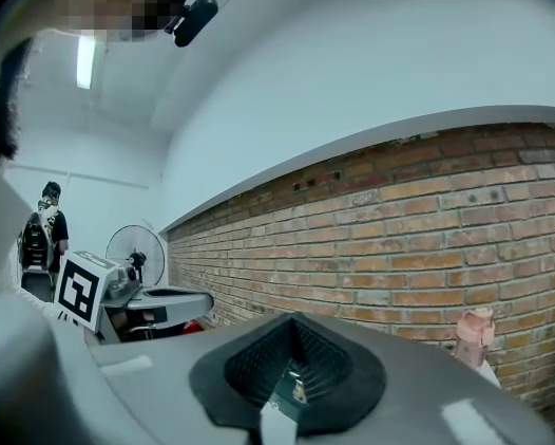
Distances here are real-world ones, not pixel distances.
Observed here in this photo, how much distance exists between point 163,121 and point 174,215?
6.111 ft

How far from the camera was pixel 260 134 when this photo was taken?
75.4cm

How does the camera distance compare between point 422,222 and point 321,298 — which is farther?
point 321,298

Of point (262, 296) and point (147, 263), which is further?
point (147, 263)

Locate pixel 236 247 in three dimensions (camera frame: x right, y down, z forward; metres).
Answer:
(-0.262, 0.160, 1.005)

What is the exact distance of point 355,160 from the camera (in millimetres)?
571

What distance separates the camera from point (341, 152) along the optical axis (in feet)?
1.812

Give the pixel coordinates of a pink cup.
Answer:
(474, 335)

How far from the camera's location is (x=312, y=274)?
633 mm

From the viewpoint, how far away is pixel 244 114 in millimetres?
893

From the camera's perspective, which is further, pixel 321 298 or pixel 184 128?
pixel 184 128

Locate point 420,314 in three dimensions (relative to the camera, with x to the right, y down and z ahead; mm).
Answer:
(457, 292, 350)

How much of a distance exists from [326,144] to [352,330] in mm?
567

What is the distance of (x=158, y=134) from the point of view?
2.365m

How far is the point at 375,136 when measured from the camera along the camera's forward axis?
17.48 inches

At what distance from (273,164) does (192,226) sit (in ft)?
4.209

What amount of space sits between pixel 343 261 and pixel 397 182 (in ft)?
1.142

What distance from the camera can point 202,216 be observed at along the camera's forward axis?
1.426 metres
